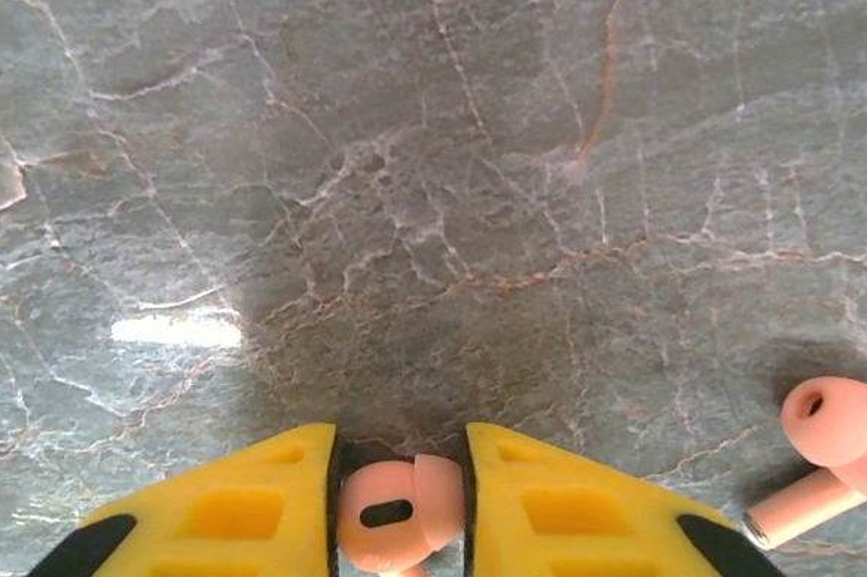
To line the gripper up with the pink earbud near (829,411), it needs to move 2in to the right.
